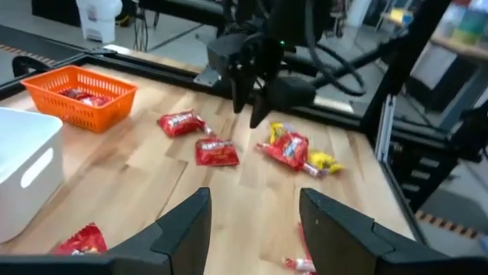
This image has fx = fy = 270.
- With pixel x growing to the right, is the x of the red candy packet at (216, 154) minus the x of the yellow packet at (321, 160) negative or positive?
(1) positive
(2) negative
- 2
- In the camera image, which way does the gripper travel when it goes straight from the yellow packet at (321, 160) over to the red candy packet at (216, 154): right or left?
(1) right
(2) left
- 2
- If you stood in front of the camera looking at it, would the white bin at (12, 137) be on your left?
(1) yes
(2) no
- 2
